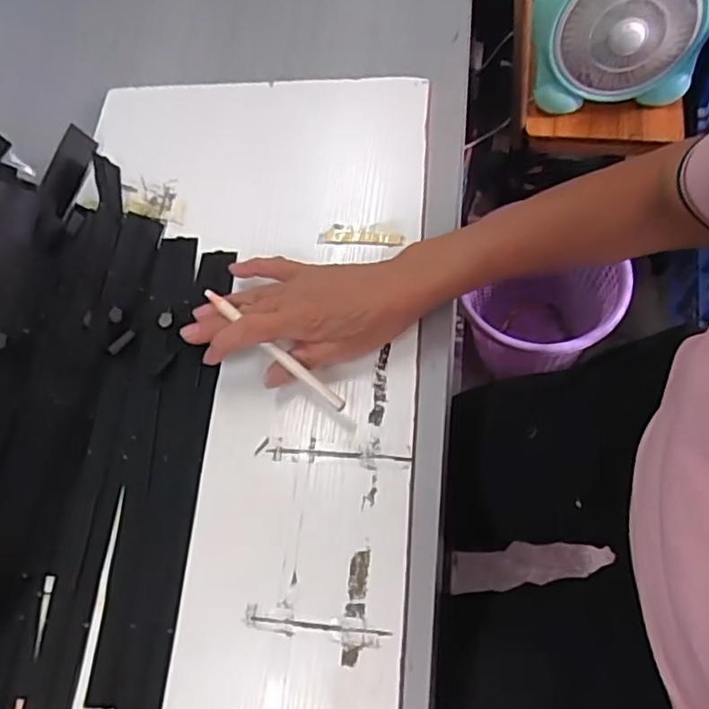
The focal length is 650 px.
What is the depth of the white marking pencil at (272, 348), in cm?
46.8
